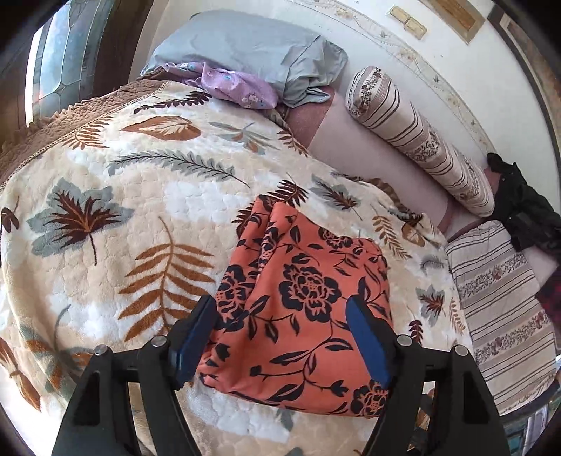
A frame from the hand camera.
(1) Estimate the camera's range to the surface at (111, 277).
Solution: 0.164 m.
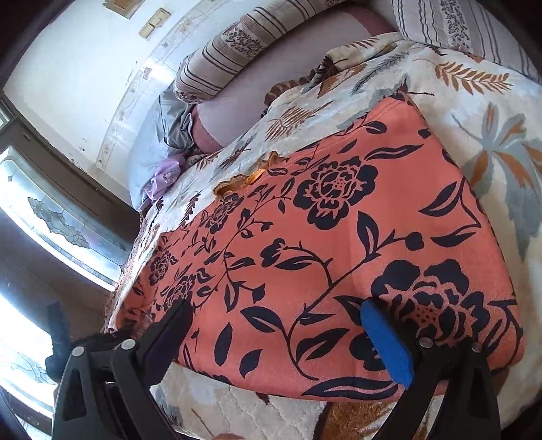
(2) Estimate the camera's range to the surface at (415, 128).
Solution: 0.124 m.
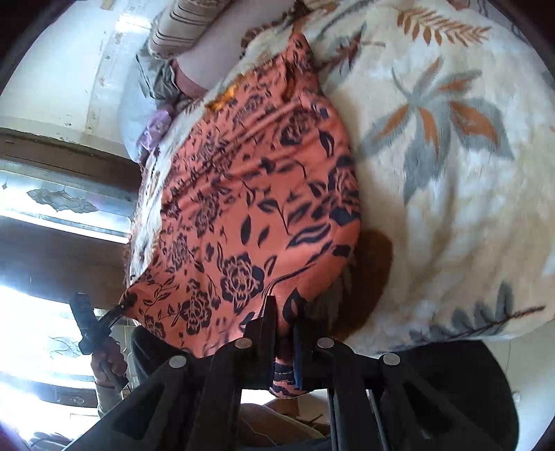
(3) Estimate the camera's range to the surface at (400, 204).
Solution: 0.134 m.
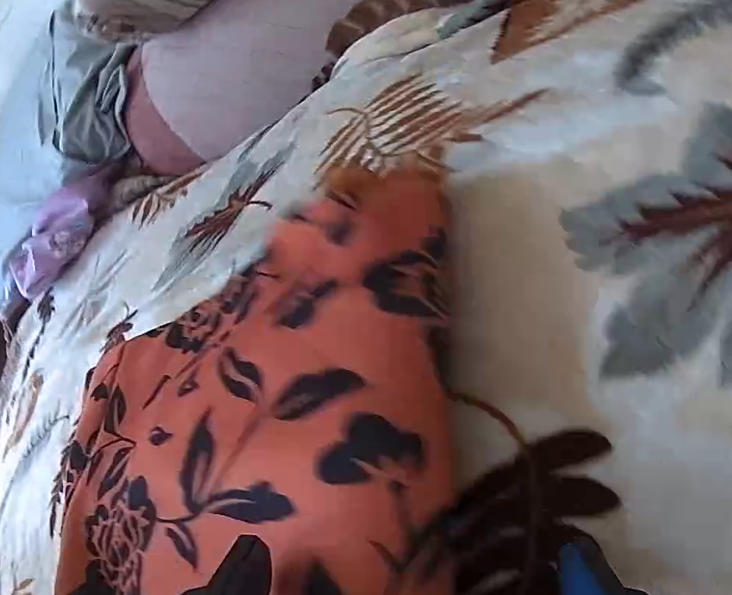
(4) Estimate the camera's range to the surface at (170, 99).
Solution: 0.527 m.
